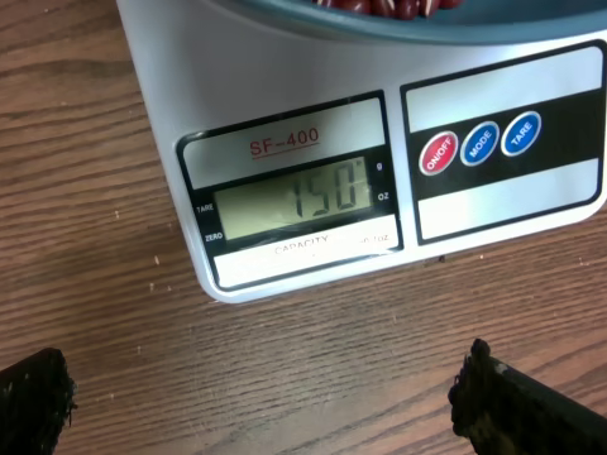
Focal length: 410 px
Would you need to slide right to line up with the scale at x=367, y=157? Answer yes or no.
Answer: yes
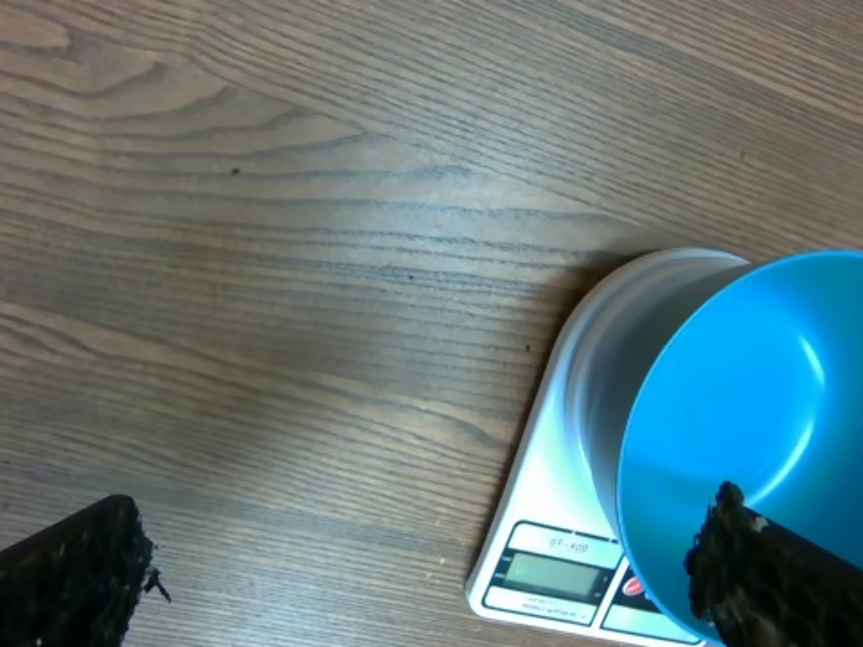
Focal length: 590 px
Would you need to slide right to line up with the bright blue bowl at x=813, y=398? Answer yes or no.
Answer: yes
